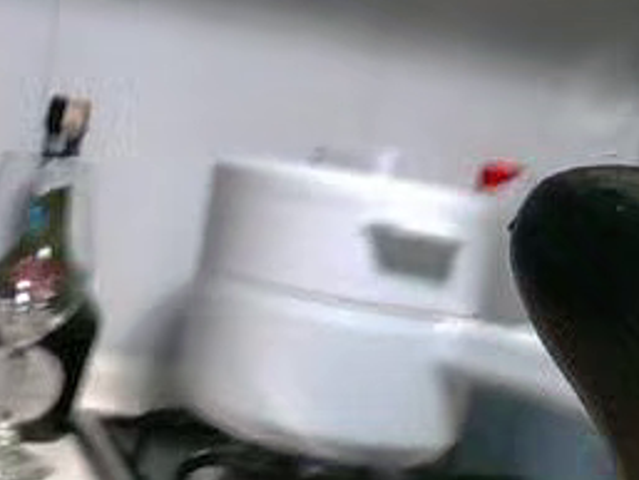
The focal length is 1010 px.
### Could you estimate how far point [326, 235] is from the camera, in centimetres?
About 62.0 cm

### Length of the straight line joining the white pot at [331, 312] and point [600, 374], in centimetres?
About 52.2 cm

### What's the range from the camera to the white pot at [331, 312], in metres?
About 0.617 m

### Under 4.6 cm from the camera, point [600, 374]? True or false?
False

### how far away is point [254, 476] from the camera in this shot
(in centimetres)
About 65.4 cm

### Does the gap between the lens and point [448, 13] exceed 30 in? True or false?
True

